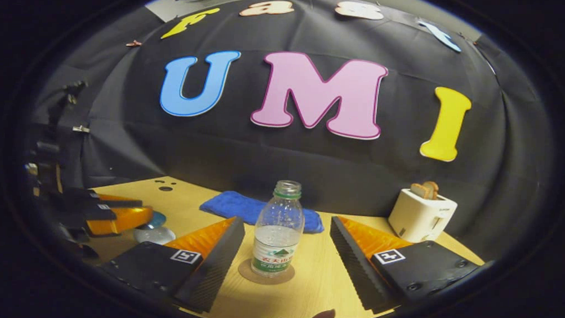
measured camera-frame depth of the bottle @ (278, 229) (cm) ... 23.6
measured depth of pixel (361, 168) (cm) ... 59.7
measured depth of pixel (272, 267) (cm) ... 25.1
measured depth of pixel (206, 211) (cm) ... 52.4
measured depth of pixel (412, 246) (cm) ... 7.3
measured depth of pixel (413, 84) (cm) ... 51.9
